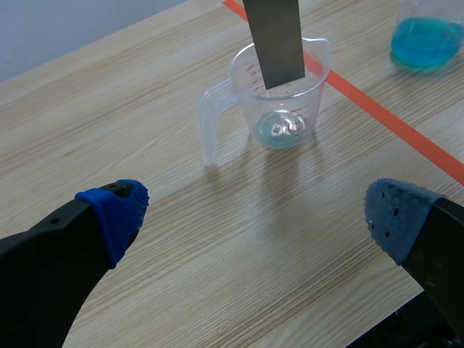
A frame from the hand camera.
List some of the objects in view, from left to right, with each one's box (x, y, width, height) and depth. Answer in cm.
- clear plastic measuring cup: [198, 38, 132, 127], 25.9 cm
- orange tape strip: [223, 0, 241, 185], 27.9 cm
- cup with blue liquid: [392, 0, 72, 67], 31.6 cm

